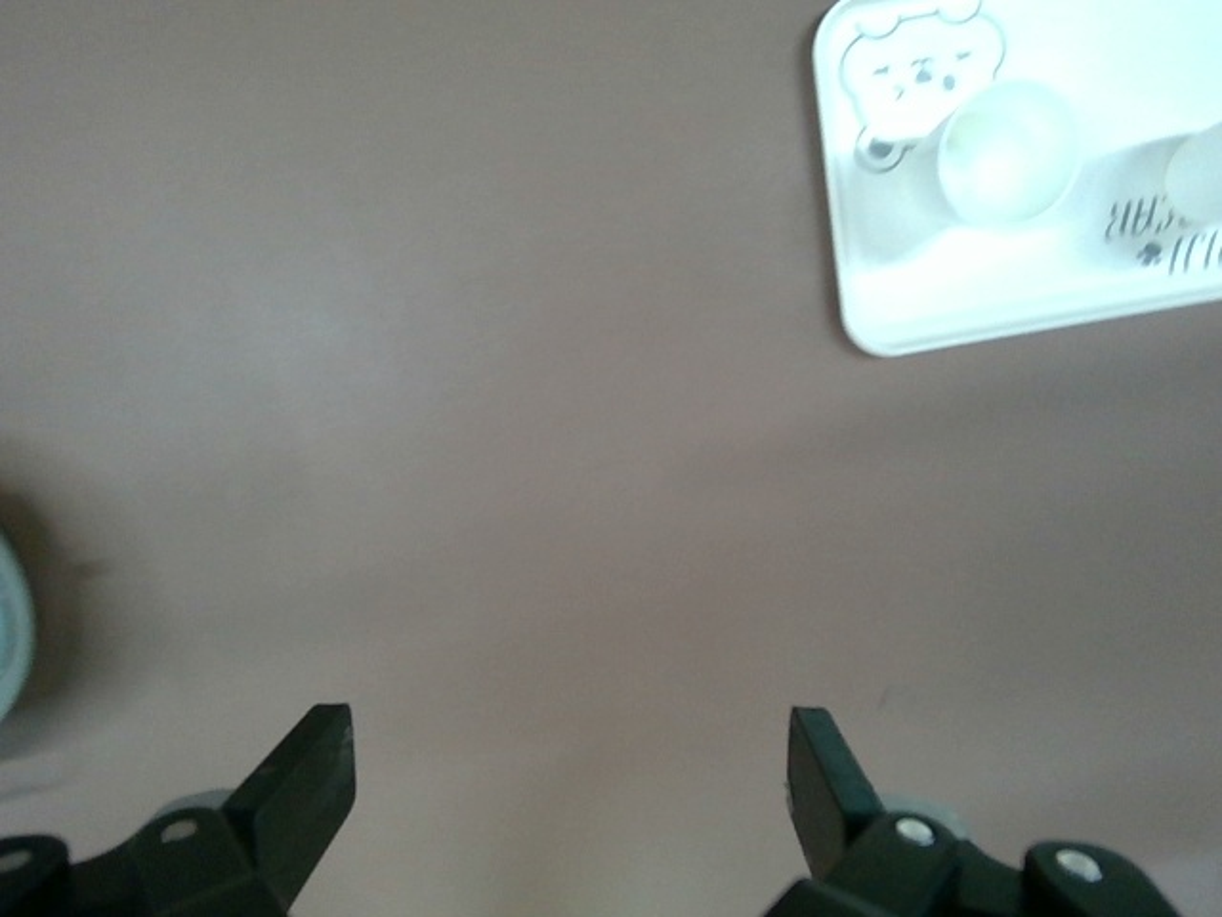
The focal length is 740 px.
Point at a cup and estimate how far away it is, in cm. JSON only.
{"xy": [1009, 153], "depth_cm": 47.1}
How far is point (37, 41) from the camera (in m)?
0.46
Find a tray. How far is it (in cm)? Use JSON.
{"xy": [896, 268], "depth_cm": 48.5}
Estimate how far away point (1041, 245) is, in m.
0.48
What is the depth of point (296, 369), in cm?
50.2
